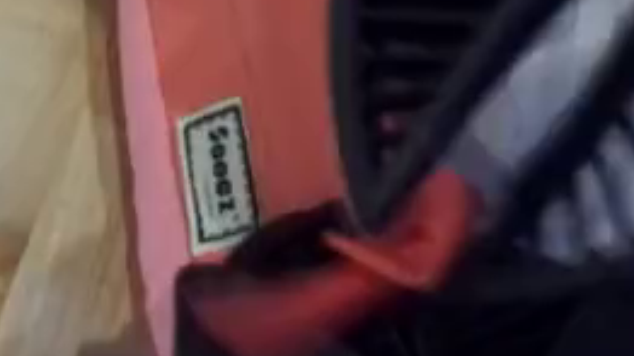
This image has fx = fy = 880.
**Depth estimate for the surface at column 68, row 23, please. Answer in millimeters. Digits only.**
270

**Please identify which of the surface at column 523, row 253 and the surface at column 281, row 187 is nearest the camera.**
surface at column 523, row 253

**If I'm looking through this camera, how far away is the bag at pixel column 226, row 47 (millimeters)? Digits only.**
205

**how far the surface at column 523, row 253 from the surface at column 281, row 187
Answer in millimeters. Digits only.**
53

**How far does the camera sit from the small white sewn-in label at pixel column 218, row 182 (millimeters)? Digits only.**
211

